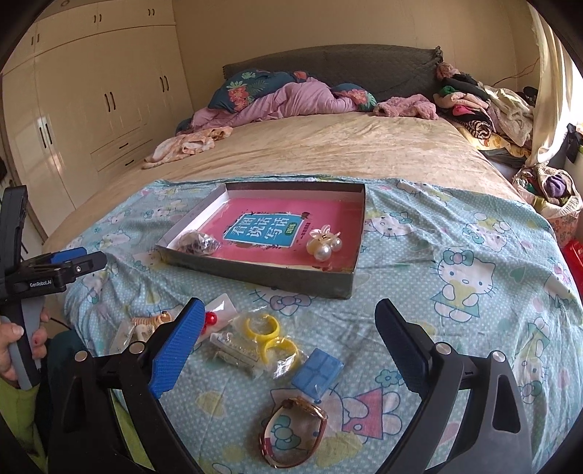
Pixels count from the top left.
### In three-dimensional space, how far apart are the spot at pixel 328,79 and the blue tile @ 317,370 in meters?
2.095 metres.

### Quick one: depth of the pearl clip @ 323,246 in meters?
0.282 metres.

### Q: distance between the pearl clip @ 323,246 and the spot at pixel 147,118 in meters?
2.681 metres.

### Which of these two is further from the camera: the dark shallow box @ 255,271, the blue tile @ 317,370?
The dark shallow box.

### For this image, determine the depth of the spot at pixel 261,306. Report lengths in meters.
0.250 metres.

### What is the distance between the camera and the spot at pixel 147,118 in meters?
1.892 metres.

### Distance of the spot at pixel 170,168 from the lens in meters?
0.836 metres.

### I need to know which of the spot at pixel 318,338 and the spot at pixel 161,312 is farther from the camera.
The spot at pixel 161,312.

